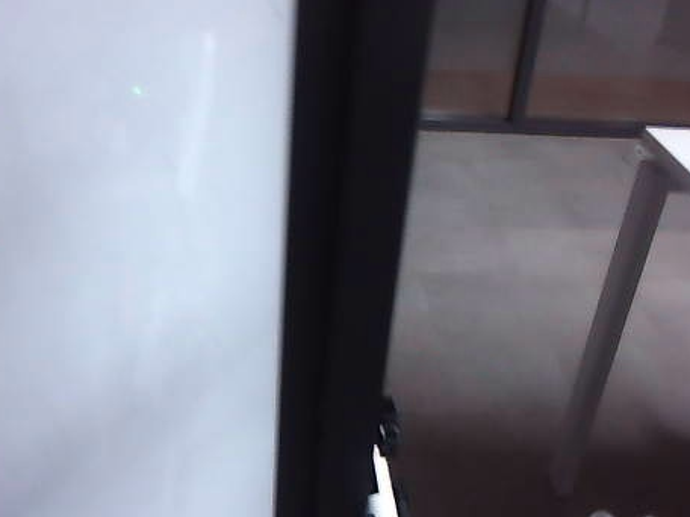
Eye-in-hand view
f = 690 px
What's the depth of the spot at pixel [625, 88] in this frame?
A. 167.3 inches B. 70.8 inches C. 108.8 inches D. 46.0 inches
C. 108.8 inches
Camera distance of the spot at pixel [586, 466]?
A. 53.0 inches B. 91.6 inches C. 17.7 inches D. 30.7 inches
A. 53.0 inches
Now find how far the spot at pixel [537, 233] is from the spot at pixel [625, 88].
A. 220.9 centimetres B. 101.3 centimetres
B. 101.3 centimetres
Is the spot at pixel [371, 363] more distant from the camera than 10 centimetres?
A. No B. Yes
B. Yes
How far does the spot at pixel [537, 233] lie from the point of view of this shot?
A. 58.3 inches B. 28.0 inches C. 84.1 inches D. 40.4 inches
C. 84.1 inches
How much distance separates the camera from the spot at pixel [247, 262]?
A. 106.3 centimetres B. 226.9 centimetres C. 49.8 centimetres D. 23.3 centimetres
D. 23.3 centimetres
